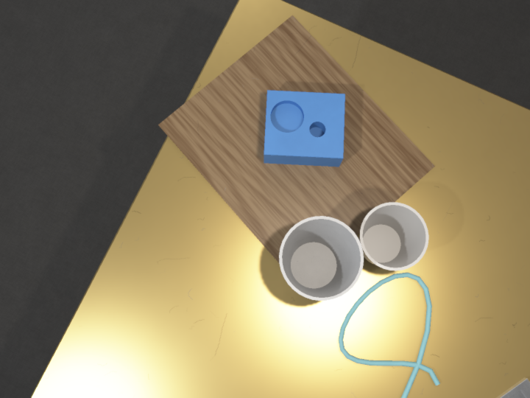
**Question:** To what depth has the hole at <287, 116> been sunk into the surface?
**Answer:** 1.1 cm

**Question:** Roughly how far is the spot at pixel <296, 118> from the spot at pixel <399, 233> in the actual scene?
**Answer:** 18.2 cm

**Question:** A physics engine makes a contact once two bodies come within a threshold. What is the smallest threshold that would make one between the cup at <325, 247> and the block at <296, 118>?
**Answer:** 8.5 cm

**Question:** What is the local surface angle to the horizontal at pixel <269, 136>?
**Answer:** 0°

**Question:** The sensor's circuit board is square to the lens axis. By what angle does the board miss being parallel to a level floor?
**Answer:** 10°

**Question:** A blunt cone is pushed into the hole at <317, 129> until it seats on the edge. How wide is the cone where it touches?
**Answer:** 1.9 cm

